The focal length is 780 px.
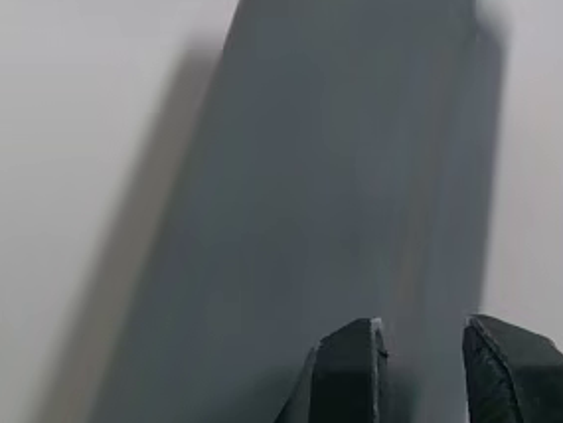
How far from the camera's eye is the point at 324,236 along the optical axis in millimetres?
123

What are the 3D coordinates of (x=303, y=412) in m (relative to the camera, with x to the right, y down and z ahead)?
(0.002, 0.019, 0.072)

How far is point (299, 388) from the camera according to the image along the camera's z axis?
76 millimetres

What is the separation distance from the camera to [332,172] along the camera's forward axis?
12.9 centimetres

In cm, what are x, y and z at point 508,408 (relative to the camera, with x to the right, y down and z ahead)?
(2.1, 1.8, 7.1)

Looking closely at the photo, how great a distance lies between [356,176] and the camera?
0.421 feet

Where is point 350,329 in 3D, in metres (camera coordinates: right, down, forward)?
(0.008, 0.013, 0.087)

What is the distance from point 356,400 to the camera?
7.1cm

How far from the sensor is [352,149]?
0.430ft

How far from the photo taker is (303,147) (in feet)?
0.435

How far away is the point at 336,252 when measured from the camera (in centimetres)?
12.1

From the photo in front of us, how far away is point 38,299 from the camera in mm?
157
